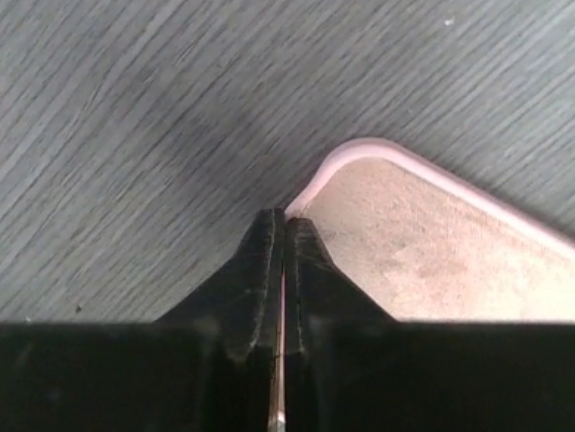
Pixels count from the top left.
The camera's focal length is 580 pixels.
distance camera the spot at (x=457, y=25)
132 mm.

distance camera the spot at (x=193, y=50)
142 mm.

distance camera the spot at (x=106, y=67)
146 mm.

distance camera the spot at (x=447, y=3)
130 mm.

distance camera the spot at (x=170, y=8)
139 mm.

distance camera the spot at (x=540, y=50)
131 mm.

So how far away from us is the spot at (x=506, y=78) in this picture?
135 mm.

